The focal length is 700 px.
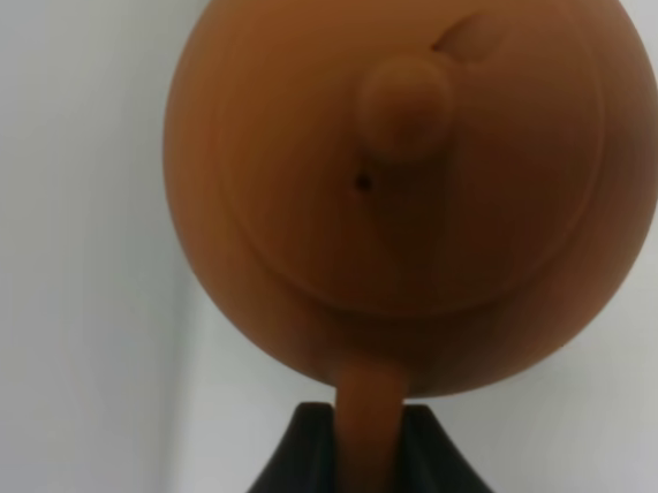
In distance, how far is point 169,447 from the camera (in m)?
0.381

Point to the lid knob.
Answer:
[406,107]

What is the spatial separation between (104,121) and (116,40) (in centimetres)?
5.0

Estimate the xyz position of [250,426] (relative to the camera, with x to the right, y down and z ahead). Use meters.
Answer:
(-0.040, 0.092, 0.358)

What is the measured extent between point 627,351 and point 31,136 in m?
0.331

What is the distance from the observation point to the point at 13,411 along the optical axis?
36.9 centimetres

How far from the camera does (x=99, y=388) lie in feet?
1.231

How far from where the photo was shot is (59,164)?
1.328 feet

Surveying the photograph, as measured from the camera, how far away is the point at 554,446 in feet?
0.899

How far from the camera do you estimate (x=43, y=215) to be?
0.398m

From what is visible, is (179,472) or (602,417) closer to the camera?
(602,417)

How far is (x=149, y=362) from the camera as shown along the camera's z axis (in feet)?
1.254

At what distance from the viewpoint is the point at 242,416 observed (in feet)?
1.187

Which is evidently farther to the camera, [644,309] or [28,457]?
[28,457]

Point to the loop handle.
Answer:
[368, 429]

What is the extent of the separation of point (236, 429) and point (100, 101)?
0.205 meters

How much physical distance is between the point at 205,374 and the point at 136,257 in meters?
0.075

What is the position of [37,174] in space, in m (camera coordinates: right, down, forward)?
(-0.165, -0.041, 0.403)
